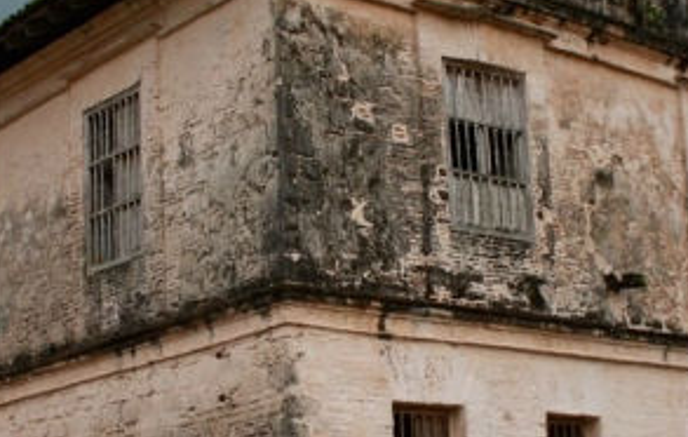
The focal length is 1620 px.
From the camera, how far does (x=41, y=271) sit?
16.6 meters

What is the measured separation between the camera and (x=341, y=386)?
13.3m

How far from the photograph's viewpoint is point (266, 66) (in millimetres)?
13691

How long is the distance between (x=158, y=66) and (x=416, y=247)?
10.00 ft

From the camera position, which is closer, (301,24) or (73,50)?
(301,24)

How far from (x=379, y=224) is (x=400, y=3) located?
6.89 ft

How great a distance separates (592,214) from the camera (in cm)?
1592

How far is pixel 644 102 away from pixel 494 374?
13.3ft

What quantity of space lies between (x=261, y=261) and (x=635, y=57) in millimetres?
5502

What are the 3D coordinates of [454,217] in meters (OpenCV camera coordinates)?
(0.99, -0.01, 14.59)

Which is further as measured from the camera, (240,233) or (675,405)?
(675,405)

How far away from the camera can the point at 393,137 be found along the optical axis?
46.9 feet

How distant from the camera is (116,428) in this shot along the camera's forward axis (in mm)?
15063

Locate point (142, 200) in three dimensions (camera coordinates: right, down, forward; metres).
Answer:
(-1.88, -0.16, 15.23)

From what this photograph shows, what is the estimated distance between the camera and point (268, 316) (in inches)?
521

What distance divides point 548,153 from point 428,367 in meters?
2.80

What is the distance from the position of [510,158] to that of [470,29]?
1.27m

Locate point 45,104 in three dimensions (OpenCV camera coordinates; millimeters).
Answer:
(-3088, -1180, 16936)

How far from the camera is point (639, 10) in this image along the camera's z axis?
17.2 metres

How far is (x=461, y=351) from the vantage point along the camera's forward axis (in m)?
14.3
